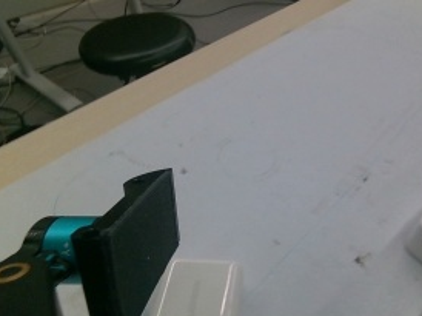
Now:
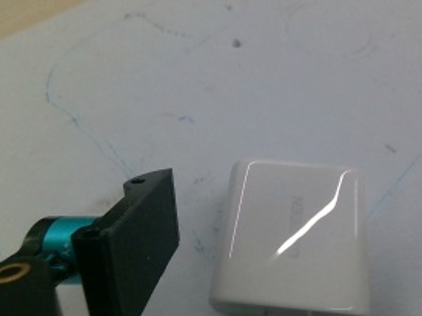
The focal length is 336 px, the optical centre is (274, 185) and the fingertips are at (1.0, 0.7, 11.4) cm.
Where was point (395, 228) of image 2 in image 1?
[272, 296]
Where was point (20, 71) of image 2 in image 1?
[36, 199]
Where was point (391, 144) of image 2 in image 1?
[277, 239]
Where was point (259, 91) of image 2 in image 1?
[195, 206]
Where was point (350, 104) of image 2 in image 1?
[254, 211]
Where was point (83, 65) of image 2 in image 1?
[79, 192]
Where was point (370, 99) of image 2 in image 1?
[268, 207]
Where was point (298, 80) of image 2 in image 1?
[221, 197]
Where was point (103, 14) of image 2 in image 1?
[95, 153]
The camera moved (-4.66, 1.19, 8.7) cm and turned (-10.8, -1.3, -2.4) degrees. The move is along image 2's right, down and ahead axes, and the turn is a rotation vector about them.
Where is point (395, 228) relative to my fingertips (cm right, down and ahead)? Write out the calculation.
Match in image 1: (272, 296)
Lens distortion: small
Corrected for the turn = (272, 296) rotated by (10.8, 1.3, 2.4) degrees = (276, 229)
Parallax in x = 276 - 395 = -119 px
Pixels from centre = 276 - 274 = 2 px
Depth = (focal length × move right - pixels from centre × move ahead) / parallax = (336 × (-4.66) - 2 × 8.7) / (-119) = (-1565.76 - 17.4) / (-119) = -1583.16 / (-119) = 13.3 cm
Right of the camera = (x - centre x) × depth / focal length = (395 - 274) × 13.3 / 336 = 4.8 cm
Down from the camera = (y - centre y) × depth / focal length = (228 - 185) × 13.3 / 336 = 1.7 cm
From the fingertips = (right, down, depth) - fingertips = (4.8, 1.7, 13.3) - (1.0, 0.7, 11.4) = (3.8, 1.0, 1.9) cm
Between the fingers? no
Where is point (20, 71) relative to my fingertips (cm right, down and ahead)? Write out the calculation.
Match in image 1: (36, 199)
Lens distortion: small
Corrected for the turn = (36, 199) rotated by (10.8, 1.3, 2.4) degrees = (45, 126)
Parallax in y = 126 - 71 = 55 px
Pixels from centre = 126 - 185 = -59 px
Depth = (focal length × move down - pixels from centre × move ahead) / parallax = (336 × 1.19 - (-59) × 8.7) / 55 = (399.84 - (-513.3)) / 55 = 913.14 / 55 = 16.6 cm
Right of the camera ≈ -12.7 cm
Down from the camera ≈ -5.7 cm
From the fingertips = (right, down, depth) - fingertips = (-12.7, -5.7, 16.6) - (1.0, 0.7, 11.4) = (-13.7, -6.4, 5.2) cm
Between the fingers? no
